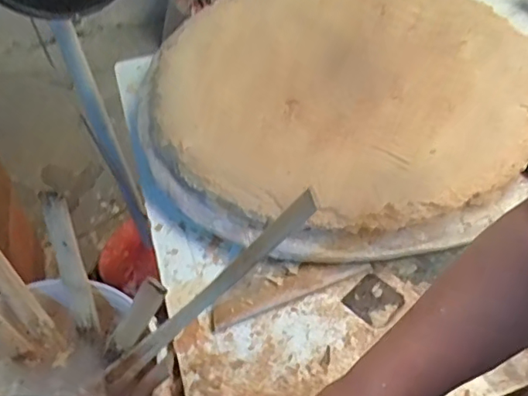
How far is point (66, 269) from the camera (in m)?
0.68
